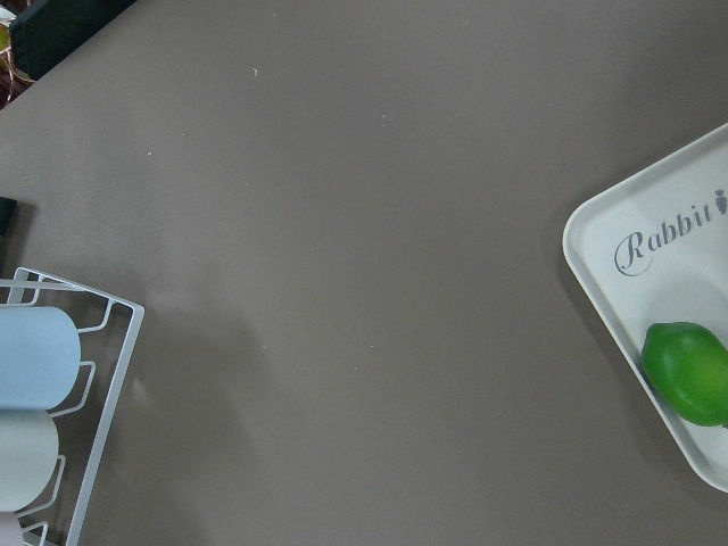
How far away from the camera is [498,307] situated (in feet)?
1.295

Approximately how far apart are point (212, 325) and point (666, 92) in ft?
1.286

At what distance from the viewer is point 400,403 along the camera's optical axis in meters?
0.405

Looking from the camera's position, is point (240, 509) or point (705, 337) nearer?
point (705, 337)

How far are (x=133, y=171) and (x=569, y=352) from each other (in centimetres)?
39.4

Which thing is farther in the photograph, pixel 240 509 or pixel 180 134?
pixel 180 134

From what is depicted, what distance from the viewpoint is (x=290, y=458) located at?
16.58 inches

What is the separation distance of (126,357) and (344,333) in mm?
193

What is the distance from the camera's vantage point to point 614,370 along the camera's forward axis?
37.4 cm

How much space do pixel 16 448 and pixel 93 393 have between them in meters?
0.111

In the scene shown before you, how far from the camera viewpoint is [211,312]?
0.446 meters

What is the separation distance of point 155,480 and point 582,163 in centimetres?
42.7

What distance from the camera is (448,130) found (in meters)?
0.413

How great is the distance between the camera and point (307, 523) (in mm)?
414

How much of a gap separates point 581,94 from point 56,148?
1.509 ft

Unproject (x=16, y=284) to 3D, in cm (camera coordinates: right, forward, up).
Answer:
(-29.9, 45.3, -0.8)

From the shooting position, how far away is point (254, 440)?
0.429m

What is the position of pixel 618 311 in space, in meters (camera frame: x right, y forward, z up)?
(0.180, 0.376, -0.025)

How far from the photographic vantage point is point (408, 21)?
0.426 metres

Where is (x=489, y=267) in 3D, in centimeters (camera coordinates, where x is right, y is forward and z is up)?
(9.4, 39.8, 0.6)

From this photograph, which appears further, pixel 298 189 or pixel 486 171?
pixel 298 189

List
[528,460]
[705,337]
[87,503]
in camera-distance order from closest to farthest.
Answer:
[705,337], [528,460], [87,503]

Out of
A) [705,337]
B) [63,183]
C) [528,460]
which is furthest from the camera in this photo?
[63,183]
